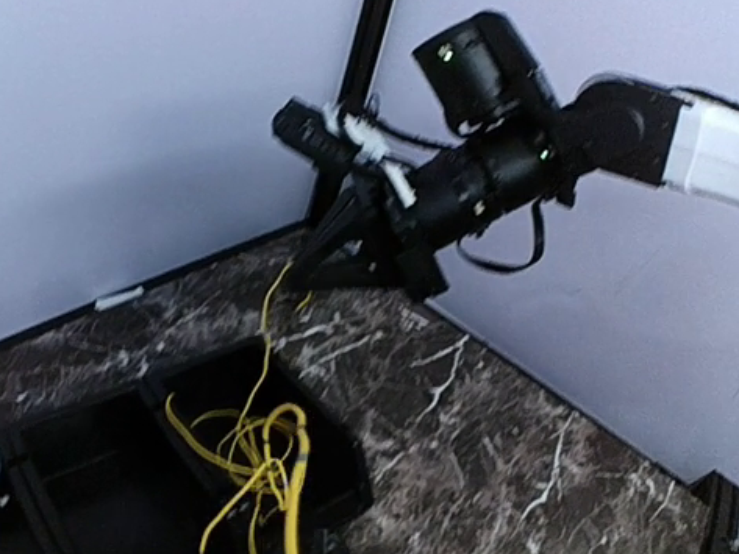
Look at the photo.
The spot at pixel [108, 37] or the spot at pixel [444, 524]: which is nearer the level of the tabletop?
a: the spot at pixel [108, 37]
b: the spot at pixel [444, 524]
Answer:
b
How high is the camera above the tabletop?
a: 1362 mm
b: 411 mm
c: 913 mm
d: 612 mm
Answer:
b
